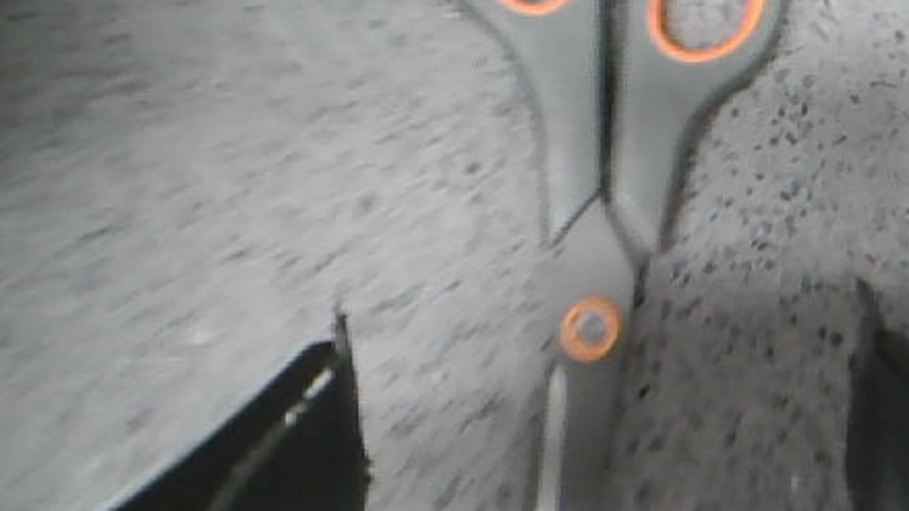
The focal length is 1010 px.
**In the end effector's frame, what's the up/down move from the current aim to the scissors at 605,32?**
up by 1.8 centimeters

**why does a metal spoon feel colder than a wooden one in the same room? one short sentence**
Metal conducts heat away from your hand faster than wood does.

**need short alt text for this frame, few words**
Scissors on a speckled surface between gripper fingers

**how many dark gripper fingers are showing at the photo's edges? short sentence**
Two dark gripper fingers are showing.

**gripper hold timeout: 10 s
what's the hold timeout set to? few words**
10 s

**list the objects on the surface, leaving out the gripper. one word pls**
Scissors

